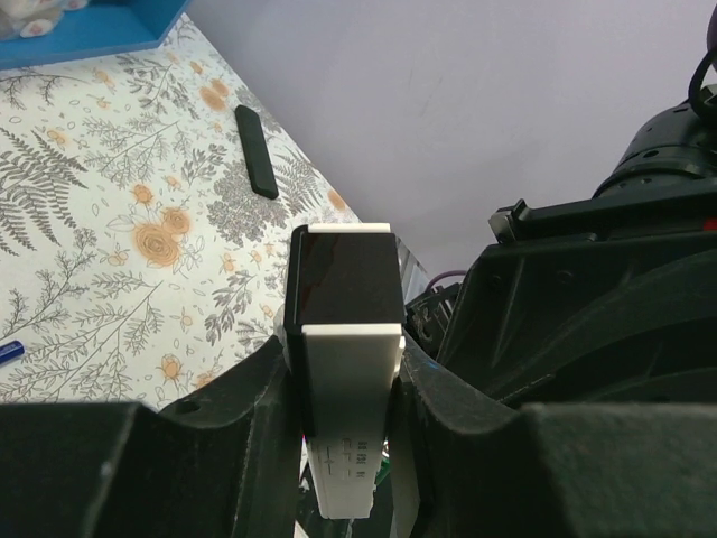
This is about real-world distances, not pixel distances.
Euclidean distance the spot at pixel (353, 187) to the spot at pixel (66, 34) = 0.463 m.
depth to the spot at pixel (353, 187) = 0.781 m.
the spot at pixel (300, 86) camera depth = 0.713 m.
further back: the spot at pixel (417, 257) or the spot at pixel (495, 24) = The spot at pixel (417, 257).
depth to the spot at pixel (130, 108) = 0.461 m.
